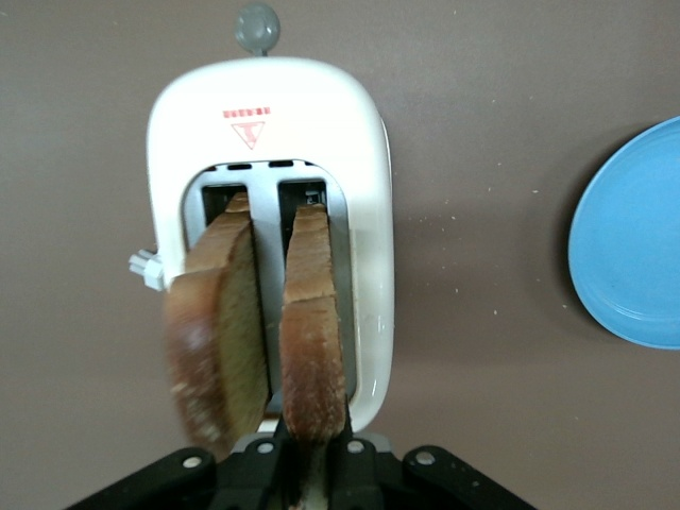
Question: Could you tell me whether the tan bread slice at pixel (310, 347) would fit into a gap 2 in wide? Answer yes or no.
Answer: Yes.

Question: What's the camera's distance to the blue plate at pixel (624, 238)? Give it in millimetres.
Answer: 352 mm.

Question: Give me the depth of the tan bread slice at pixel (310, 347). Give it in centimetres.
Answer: 12.1 cm.

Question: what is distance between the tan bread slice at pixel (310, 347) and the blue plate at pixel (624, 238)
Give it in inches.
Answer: 13.6 in.

